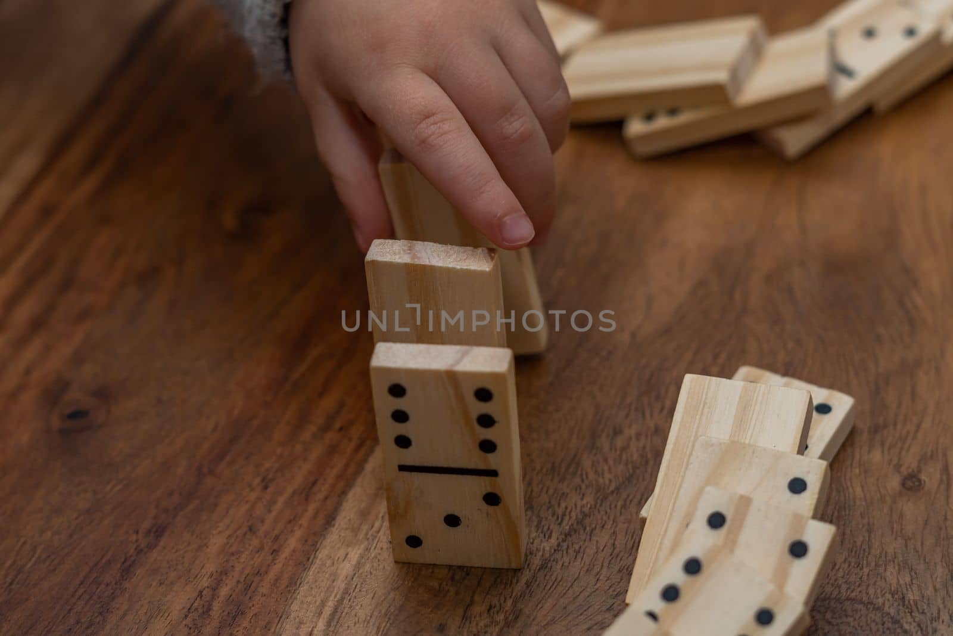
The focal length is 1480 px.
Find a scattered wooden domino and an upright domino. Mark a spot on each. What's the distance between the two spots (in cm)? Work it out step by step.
Scattered wooden domino: at (719, 421), depth ≈ 41.2 cm
Upright domino: at (449, 453), depth ≈ 39.2 cm
Offset across the image ≈ 7.5 cm
Depth offset = 41.2 - 39.2 = 2.0 cm
Total distance = √(offset across the image² + depth offset²) = √(7.5² + 2.0²) = 7.8 cm
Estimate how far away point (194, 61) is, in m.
0.608
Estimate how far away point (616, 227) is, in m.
0.522
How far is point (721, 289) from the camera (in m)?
0.492
